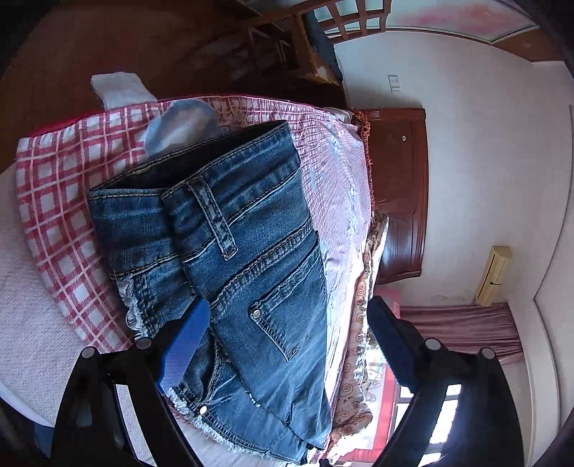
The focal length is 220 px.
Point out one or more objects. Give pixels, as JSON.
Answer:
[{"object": "bed", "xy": [53, 201]}]

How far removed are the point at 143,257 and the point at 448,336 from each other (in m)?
2.87

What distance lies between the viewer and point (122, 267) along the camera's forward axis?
0.284ft

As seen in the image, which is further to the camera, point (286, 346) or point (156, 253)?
point (286, 346)

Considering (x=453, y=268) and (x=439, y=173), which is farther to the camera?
(x=453, y=268)

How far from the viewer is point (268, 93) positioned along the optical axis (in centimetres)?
82.7

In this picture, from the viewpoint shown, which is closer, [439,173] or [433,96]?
[433,96]

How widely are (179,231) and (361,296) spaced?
3.871 ft

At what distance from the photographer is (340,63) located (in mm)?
1353

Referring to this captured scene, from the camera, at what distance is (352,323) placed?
102.9 centimetres

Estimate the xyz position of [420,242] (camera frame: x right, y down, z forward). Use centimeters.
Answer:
(135.8, 1.3, 193.6)

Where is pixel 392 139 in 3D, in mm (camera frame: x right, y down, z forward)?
(861, -824, 1513)

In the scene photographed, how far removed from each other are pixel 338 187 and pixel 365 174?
2.433 ft

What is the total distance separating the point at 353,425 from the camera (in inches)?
28.54

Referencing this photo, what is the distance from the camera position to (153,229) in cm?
10.3

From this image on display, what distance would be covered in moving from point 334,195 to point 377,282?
196.3 cm

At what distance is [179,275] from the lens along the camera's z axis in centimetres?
11.9

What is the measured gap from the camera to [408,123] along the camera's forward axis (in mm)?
1404
